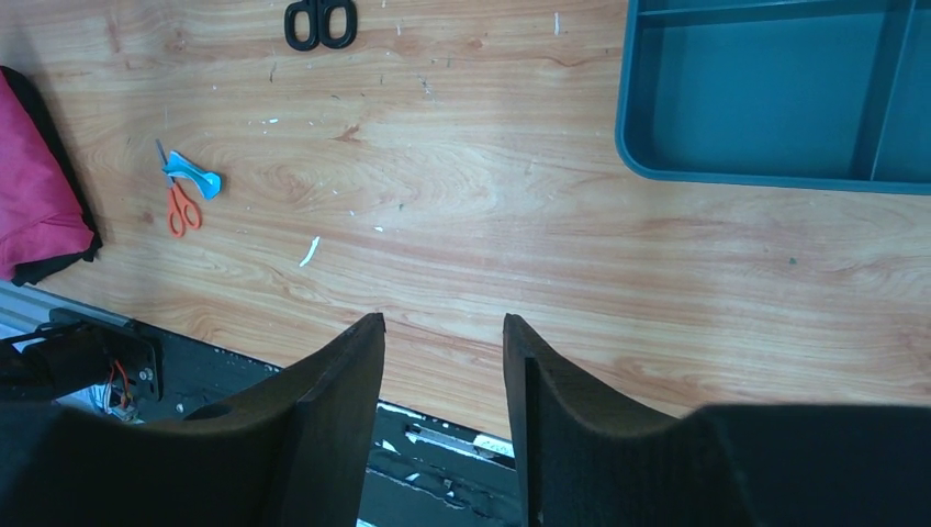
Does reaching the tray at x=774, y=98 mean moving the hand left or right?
right
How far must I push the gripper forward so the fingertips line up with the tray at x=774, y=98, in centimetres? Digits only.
12.8
